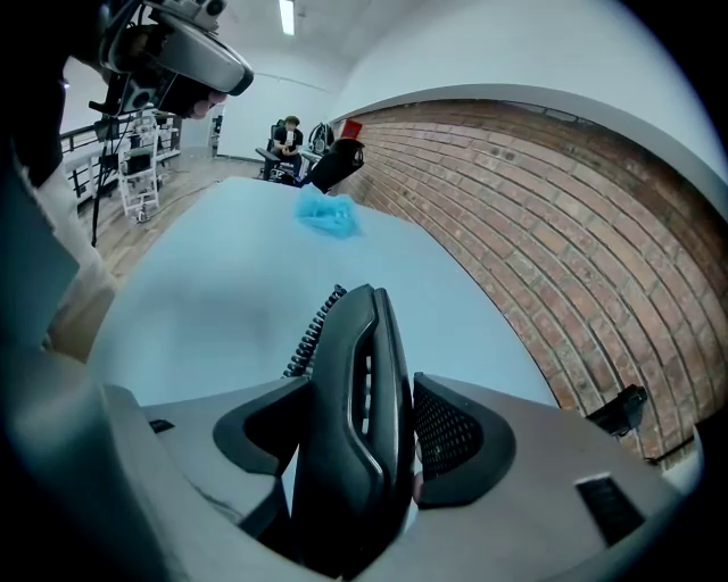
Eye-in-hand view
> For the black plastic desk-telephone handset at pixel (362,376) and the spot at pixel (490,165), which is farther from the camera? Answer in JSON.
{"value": "spot at pixel (490,165)"}
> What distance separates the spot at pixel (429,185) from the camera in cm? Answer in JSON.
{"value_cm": 72}
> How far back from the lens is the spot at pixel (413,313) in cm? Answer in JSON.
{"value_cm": 27}
